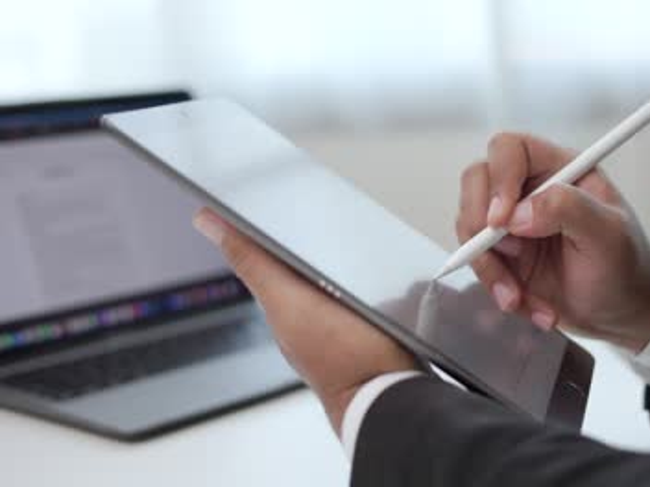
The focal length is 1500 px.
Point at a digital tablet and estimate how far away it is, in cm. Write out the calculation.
Location: (361, 255)
Endpoints: (109, 115), (582, 406)
Size in pixels = √((582 - 109)² + (406 - 115)²) = 555 px
Actual size ≈ 29.4 cm
Distance from the camera = focal length × actual size / size in pixels = 1500 × 29.4 / 555 = 79.5 cm
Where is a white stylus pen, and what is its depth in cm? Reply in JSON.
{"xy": [573, 170], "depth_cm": 86.6}
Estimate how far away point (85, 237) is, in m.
1.021
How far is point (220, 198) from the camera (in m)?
0.751
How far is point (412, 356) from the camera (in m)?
0.746
